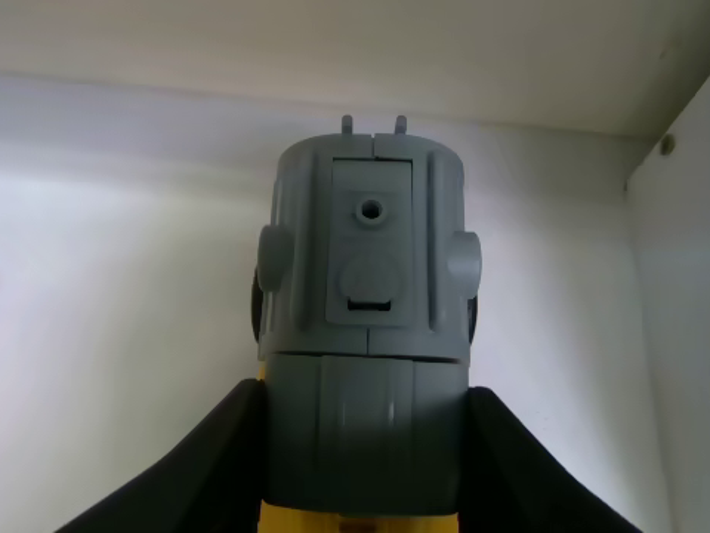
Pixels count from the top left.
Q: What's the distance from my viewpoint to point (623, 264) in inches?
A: 7.5
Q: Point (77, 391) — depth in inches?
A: 6.4
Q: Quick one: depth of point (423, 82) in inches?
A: 8.1
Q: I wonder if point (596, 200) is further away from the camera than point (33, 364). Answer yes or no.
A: Yes.
